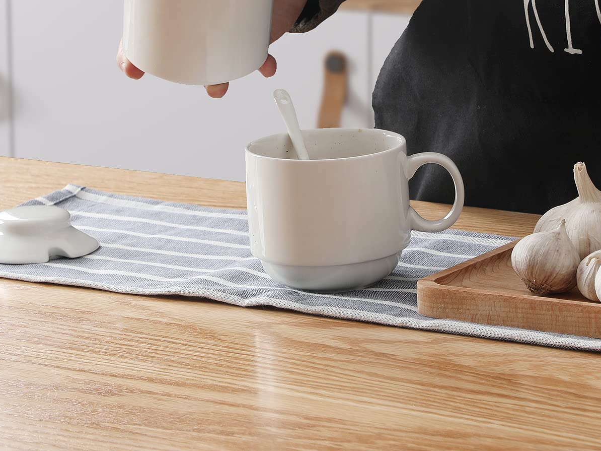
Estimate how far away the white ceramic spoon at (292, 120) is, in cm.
180.0
